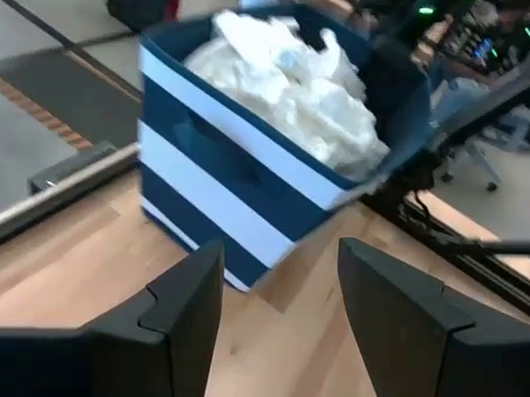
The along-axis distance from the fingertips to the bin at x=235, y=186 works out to 29.3 centimetres.
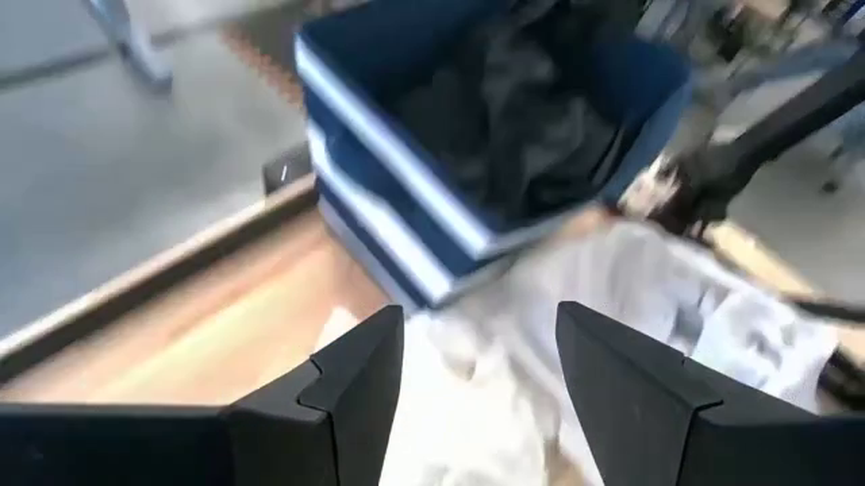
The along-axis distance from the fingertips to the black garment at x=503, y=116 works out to 41.1 centimetres.
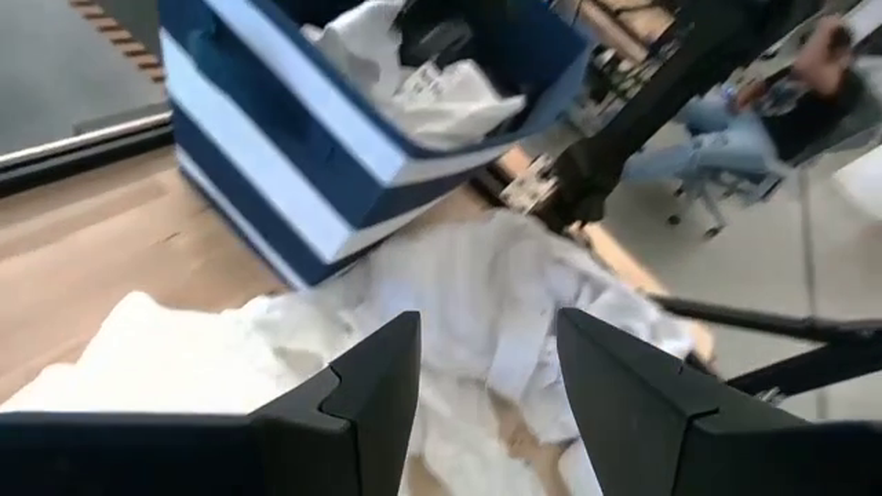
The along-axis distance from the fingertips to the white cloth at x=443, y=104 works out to 37.3 centimetres.
